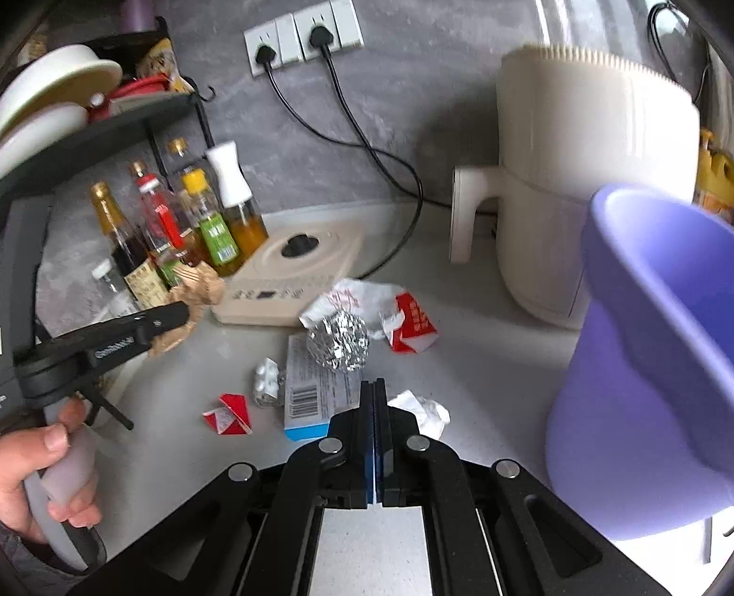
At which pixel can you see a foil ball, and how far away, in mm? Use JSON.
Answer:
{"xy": [338, 343], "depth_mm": 206}

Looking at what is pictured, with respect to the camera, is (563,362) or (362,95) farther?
(362,95)

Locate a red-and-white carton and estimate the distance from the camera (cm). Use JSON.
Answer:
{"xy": [411, 323], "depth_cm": 26.5}

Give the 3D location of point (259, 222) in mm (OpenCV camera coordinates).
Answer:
(-179, -128, 453)

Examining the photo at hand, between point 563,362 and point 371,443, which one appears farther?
point 563,362

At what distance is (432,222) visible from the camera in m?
0.422

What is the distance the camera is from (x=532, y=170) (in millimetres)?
187

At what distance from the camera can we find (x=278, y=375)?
0.840 ft

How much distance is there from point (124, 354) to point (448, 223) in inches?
16.49

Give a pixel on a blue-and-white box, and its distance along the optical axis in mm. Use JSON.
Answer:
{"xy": [311, 394], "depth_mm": 216}

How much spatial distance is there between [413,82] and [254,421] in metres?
0.440

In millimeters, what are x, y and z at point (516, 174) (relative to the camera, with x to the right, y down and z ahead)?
(129, -109, 212)

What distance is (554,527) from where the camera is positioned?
0.041m

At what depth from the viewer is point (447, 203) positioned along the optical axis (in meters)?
0.411

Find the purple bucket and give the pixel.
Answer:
(652, 366)

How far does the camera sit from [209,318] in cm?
36.2

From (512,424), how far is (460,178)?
0.224 m

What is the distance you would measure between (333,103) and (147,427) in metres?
0.481

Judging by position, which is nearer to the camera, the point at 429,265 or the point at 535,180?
the point at 535,180

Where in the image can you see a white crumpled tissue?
[423,411]

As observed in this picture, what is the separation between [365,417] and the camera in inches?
3.68

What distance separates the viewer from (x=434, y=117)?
13.27 inches
